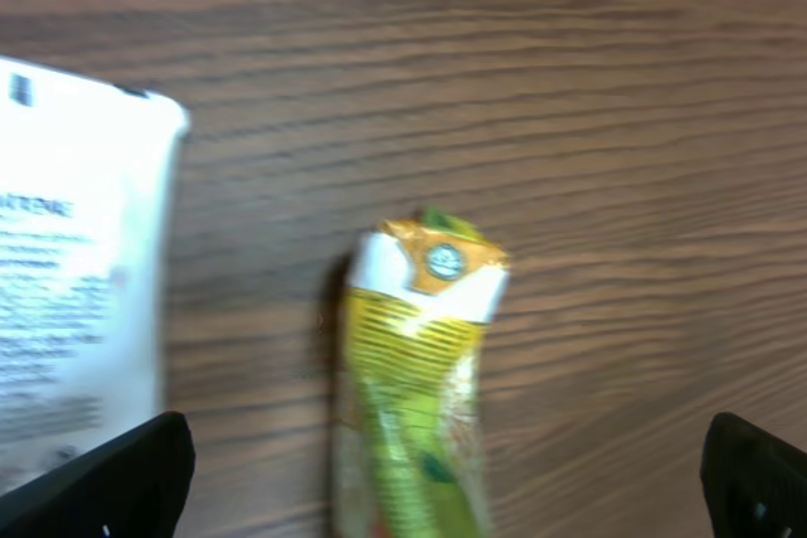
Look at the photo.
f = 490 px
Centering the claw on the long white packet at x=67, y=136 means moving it 9.7 centimetres left and 4.8 centimetres up.
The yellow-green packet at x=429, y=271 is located 4.9 centimetres from the end effector's fingertips.
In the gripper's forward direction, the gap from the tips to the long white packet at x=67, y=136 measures 5.9 centimetres.
